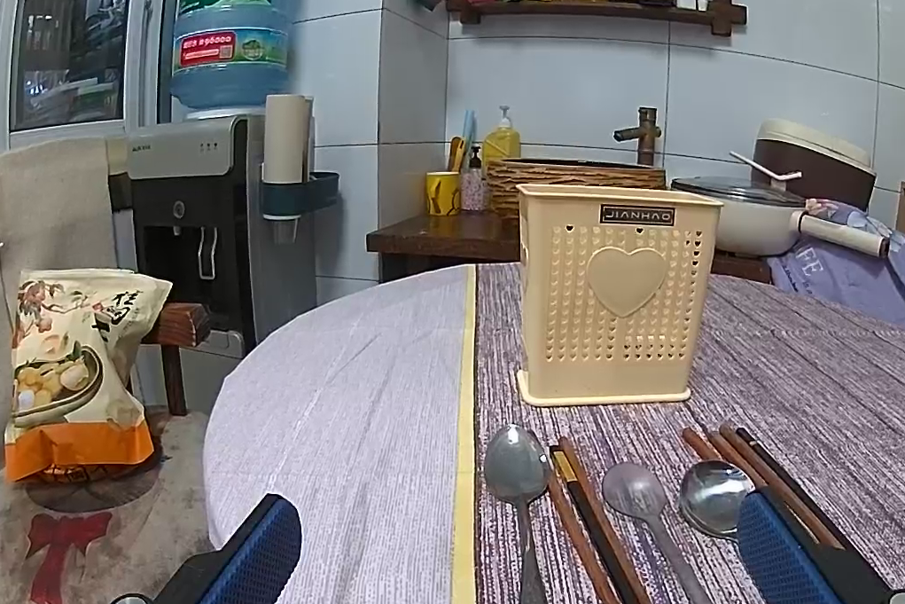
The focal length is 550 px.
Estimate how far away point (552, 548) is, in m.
0.256
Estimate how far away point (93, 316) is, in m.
0.451
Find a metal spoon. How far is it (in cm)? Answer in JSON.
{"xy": [513, 468], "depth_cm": 29.7}
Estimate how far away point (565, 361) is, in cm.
39.2
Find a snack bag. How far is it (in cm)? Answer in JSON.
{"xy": [80, 324], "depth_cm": 44.2}
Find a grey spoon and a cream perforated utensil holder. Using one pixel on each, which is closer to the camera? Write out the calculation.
Grey spoon: pixel (715, 488), depth ≈ 26.9 cm
Cream perforated utensil holder: pixel (617, 264), depth ≈ 36.5 cm
Depths: 26.9 < 36.5
Closer to the camera: grey spoon
